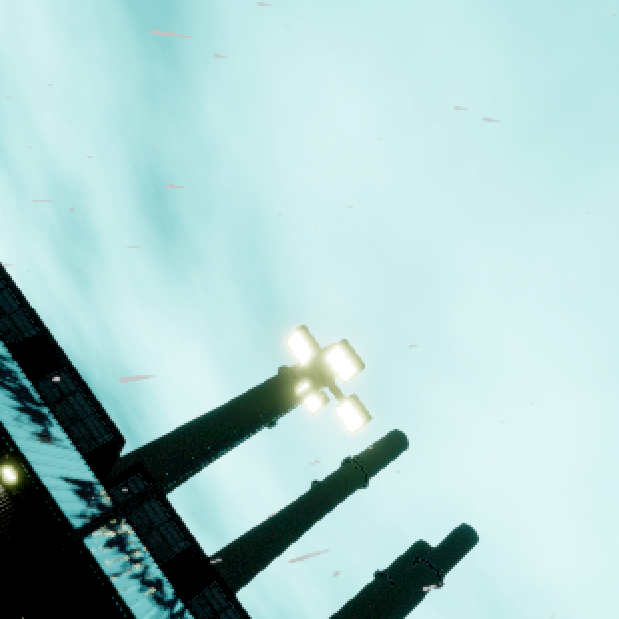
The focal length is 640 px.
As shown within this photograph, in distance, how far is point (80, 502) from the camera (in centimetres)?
2101

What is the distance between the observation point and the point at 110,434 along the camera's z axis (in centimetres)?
2936

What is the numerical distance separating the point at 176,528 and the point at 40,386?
29.1 ft

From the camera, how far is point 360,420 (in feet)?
41.9

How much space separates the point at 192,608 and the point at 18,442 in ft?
39.6

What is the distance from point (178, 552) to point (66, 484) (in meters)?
8.64

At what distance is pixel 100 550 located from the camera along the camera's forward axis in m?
19.3

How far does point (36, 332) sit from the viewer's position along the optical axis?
1210 inches

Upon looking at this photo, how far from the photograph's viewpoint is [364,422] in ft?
41.5

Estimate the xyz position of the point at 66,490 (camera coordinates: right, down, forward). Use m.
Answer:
(-7.83, 6.01, 20.54)

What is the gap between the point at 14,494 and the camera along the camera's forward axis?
941 inches

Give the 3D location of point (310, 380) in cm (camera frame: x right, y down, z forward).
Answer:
(3, 165, 1376)

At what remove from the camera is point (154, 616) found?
768 inches

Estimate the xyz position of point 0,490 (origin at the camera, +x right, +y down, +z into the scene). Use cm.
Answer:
(-1146, 693, 2382)

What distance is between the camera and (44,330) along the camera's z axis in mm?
30763
